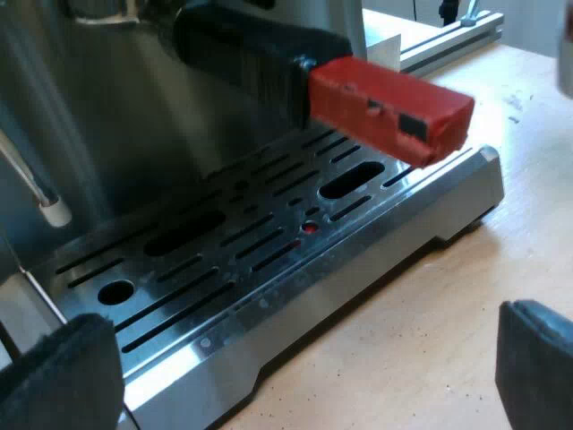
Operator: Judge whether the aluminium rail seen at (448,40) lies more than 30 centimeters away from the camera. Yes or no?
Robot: Yes.
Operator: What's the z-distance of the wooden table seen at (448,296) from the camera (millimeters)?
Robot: Approximately 354 millimeters.
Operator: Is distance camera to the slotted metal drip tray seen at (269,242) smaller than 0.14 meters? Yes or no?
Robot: No.
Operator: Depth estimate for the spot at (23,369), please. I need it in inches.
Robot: Approximately 3.7 inches.
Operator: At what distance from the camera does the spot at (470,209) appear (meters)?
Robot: Approximately 0.380 meters.
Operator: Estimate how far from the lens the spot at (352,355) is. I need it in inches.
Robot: Approximately 12.7 inches.
